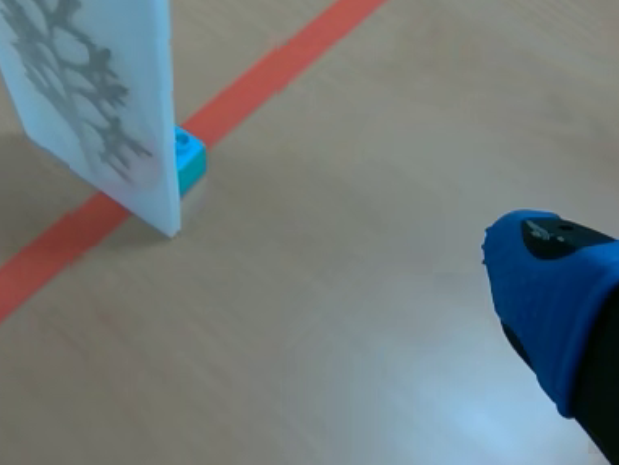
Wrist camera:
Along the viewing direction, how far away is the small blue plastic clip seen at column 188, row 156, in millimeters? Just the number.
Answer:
277
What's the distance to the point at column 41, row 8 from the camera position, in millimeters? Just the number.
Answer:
201
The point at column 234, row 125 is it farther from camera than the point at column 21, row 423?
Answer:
Yes.
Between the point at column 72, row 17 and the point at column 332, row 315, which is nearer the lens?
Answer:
point at column 72, row 17
